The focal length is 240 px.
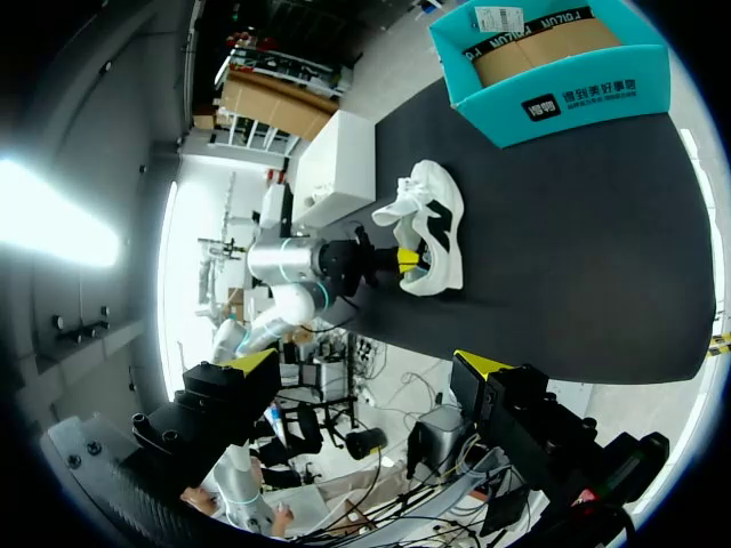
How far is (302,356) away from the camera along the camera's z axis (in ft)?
7.900

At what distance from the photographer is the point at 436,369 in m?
1.383

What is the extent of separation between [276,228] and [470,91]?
174.4 cm

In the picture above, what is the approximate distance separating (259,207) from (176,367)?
152.47 inches

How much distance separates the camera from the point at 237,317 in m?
3.808

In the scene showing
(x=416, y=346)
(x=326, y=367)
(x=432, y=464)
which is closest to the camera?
(x=416, y=346)

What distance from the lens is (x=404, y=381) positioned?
1595mm

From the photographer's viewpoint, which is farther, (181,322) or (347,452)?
(181,322)

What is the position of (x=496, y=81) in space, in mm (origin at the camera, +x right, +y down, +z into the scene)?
(273, -398, 341)

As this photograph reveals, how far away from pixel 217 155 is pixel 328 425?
5.300 metres

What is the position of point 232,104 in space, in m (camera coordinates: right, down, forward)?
(-2.008, -2.459, 2.560)

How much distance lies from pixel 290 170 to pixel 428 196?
4.953 m

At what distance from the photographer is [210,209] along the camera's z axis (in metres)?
4.110

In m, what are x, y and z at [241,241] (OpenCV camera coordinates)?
(-2.433, -0.544, 4.224)

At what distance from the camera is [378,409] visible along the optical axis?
1.793m

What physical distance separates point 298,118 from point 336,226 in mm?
3161

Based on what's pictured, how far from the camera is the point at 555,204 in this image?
0.292 m

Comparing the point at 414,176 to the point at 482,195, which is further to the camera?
the point at 414,176

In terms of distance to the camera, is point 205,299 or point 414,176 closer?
point 414,176

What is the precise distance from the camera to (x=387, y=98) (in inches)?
79.97

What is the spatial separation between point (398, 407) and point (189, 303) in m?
4.357

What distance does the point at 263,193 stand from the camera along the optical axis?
4.745m

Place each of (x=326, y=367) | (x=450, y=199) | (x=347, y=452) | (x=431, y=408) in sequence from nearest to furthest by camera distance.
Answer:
(x=450, y=199) < (x=431, y=408) < (x=326, y=367) < (x=347, y=452)
